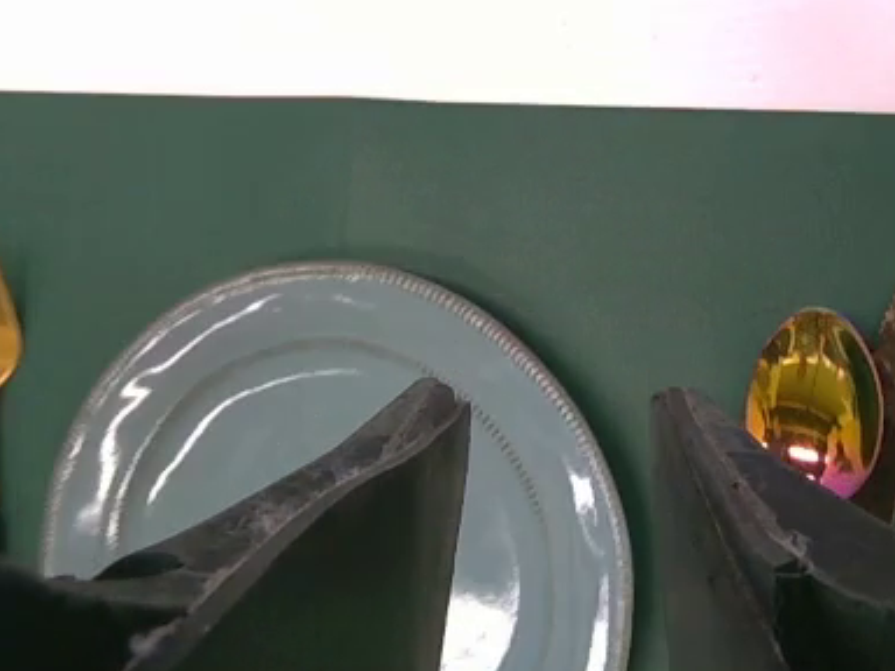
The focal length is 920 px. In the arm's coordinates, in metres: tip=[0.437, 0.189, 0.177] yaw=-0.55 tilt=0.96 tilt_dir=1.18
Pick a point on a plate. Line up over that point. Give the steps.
Plate: pixel (278, 362)
Spot straight below the gripper: (669, 377)
Error right in the picture ≈ -0.139 m
Error up in the picture ≈ 0.005 m
Picture right, in the arm's axes = (cos(yaw), sin(yaw)) = (cos(-0.55), sin(-0.55)) = (0.853, -0.523)
Picture up, in the arm's axes = (-sin(yaw), cos(yaw)) = (0.523, 0.853)
Move = error right × picture right + error up × picture up = -0.139 × (0.853, -0.523) + 0.005 × (0.523, 0.853) = (-0.116, 0.077) m
New position = tip + move = (0.437, 0.189) + (-0.116, 0.077) = (0.321, 0.266) m
Distance to move = √((-0.116)² + 0.077²) = 0.139 m
Lined up before moving (within 0.02 m)? 0.139 ≥ 0.02, so no
